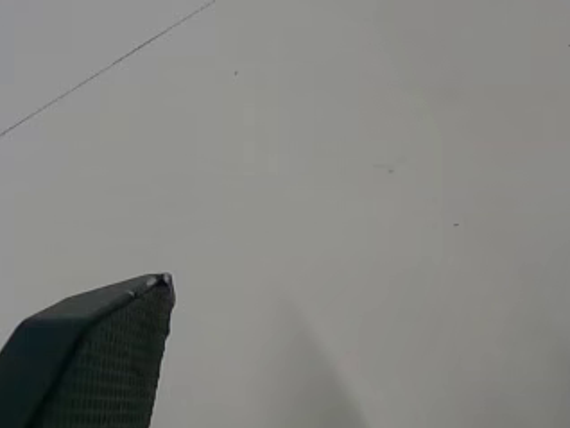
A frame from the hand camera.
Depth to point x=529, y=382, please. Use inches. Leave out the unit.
5

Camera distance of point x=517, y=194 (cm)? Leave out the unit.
15

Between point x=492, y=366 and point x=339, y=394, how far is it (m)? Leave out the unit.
0.03

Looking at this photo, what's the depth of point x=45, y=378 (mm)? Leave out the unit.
68

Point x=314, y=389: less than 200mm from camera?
Yes.

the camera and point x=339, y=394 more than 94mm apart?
Yes.

